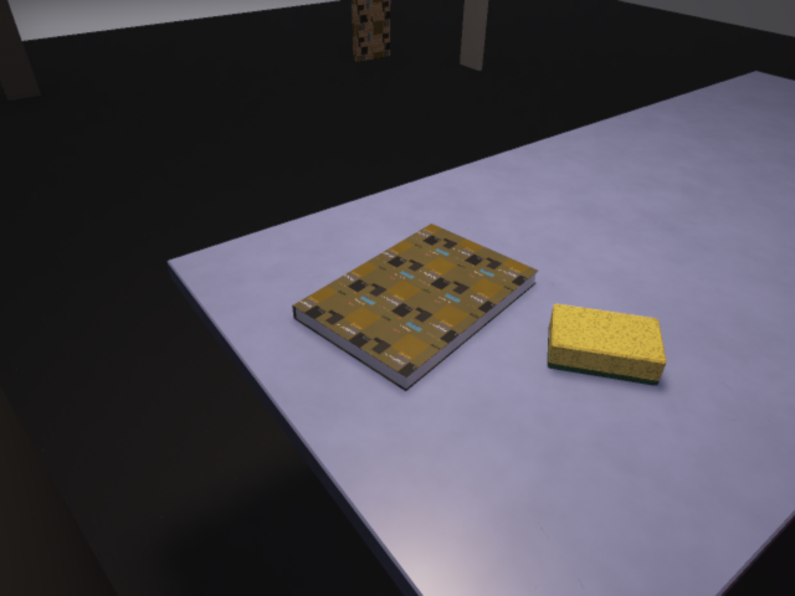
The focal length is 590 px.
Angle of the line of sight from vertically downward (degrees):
53
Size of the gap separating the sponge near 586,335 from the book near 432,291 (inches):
2.0
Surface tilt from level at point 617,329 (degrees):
0
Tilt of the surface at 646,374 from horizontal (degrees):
89
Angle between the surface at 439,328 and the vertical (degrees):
90
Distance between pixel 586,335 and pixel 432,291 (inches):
6.7
